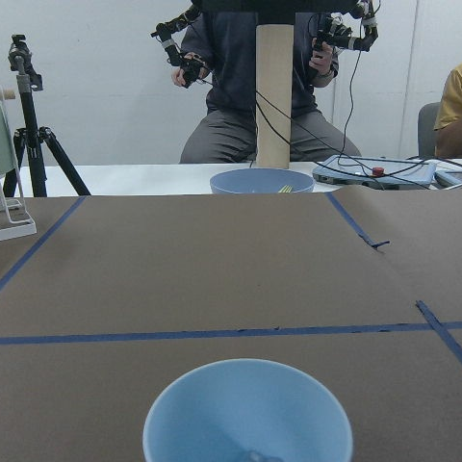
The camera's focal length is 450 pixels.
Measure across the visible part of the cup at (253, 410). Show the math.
Physical size ~ 7.5 cm
Edge pixels: (149, 410), (344, 410)
Size in pixels = 344 - 149 = 195 px
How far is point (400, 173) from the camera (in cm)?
115.7
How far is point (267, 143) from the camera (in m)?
1.308
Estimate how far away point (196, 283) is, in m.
0.451
